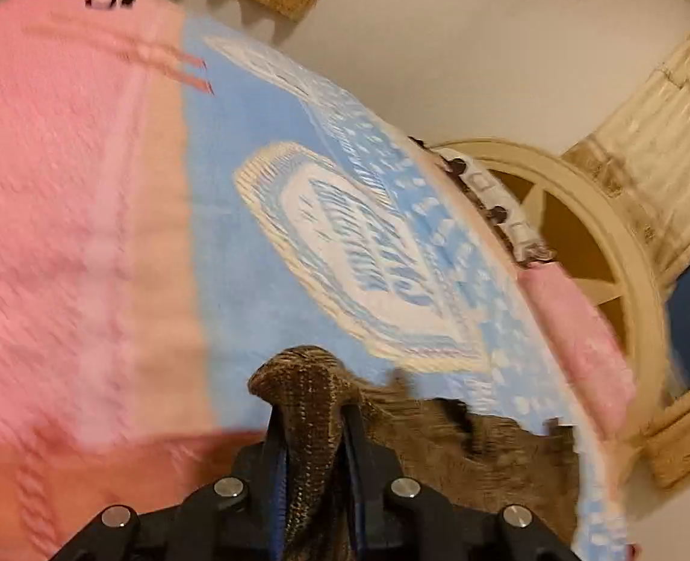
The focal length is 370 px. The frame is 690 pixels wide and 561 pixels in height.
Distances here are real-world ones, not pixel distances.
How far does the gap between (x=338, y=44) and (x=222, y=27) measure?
120.6 cm

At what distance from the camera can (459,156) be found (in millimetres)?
1464

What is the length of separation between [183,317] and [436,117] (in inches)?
87.91

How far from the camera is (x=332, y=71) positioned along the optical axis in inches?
75.30

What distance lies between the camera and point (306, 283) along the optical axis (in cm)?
27.3

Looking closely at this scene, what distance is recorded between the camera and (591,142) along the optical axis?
1385 mm

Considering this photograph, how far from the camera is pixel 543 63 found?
1562 millimetres

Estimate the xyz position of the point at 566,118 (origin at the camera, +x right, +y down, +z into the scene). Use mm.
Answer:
(1120, -833, 1481)

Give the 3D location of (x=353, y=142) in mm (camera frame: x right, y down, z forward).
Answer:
(20, -279, 710)

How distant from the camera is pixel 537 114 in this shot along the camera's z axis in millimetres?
1599

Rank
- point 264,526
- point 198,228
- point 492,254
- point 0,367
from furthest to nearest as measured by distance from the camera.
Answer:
1. point 492,254
2. point 198,228
3. point 0,367
4. point 264,526

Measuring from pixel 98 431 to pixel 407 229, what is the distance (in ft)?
1.66

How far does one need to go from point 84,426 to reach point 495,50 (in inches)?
95.35

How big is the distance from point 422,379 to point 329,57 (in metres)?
2.05

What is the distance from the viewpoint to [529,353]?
2.136ft

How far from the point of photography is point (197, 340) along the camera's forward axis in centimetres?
17.1

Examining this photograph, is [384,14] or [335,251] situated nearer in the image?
[335,251]

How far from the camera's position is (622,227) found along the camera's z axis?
4.097 feet

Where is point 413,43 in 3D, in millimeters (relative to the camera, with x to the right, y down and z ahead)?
(441, -1427, 1858)

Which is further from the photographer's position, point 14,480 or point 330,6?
point 330,6

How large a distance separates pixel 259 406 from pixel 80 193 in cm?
15.8

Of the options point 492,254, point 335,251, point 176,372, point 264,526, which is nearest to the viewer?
point 264,526

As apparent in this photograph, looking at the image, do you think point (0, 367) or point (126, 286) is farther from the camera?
point (126, 286)
